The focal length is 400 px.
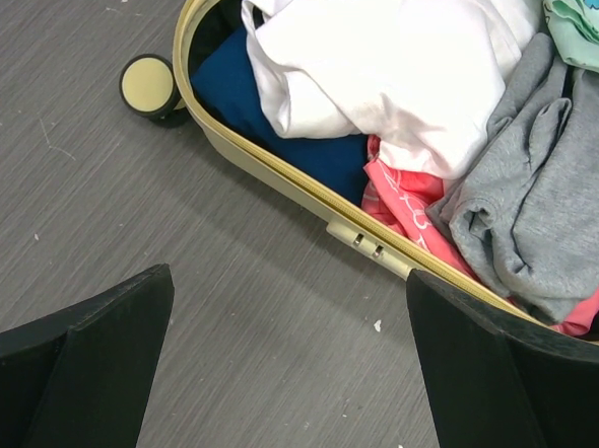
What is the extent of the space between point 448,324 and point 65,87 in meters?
0.424

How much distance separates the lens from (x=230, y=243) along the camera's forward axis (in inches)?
14.48

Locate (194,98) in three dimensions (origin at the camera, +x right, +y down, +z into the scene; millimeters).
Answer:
(-72, -86, 272)

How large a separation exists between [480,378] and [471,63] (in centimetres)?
25.7

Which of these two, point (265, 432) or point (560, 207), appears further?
point (265, 432)

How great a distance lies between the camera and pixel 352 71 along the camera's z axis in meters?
0.253

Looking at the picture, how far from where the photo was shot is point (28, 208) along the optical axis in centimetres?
36.1

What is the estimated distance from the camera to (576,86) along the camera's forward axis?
29.4cm

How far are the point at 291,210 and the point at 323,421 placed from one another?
190 mm

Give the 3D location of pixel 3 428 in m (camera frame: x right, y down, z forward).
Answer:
(-0.049, 0.034, 0.064)

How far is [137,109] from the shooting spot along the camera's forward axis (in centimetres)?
34.3

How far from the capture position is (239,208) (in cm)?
37.6

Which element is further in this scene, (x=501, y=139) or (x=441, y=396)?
(x=501, y=139)

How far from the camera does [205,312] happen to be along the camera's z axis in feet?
1.156

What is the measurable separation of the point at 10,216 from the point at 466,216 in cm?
38.7

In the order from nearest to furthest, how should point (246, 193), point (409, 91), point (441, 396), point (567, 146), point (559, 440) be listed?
point (559, 440) → point (441, 396) → point (409, 91) → point (567, 146) → point (246, 193)

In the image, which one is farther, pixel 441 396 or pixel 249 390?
pixel 249 390

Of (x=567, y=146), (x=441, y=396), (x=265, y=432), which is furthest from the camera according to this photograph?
(x=265, y=432)

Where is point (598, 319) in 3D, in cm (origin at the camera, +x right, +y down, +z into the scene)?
(22.5, 7.2, 29.8)

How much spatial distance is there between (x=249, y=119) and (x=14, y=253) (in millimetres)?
252

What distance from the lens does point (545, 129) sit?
0.921ft

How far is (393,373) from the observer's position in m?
0.353

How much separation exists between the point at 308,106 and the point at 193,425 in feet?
0.900
